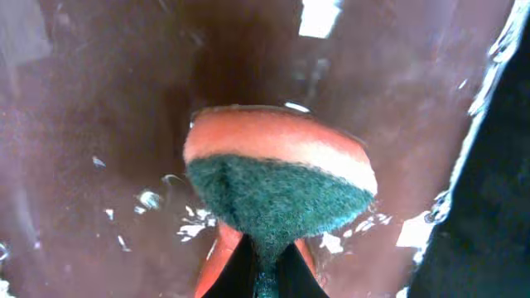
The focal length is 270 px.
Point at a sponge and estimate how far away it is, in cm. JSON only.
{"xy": [282, 178], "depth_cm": 7.0}
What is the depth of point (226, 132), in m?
0.074
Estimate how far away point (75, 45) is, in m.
0.075
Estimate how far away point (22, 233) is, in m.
0.099
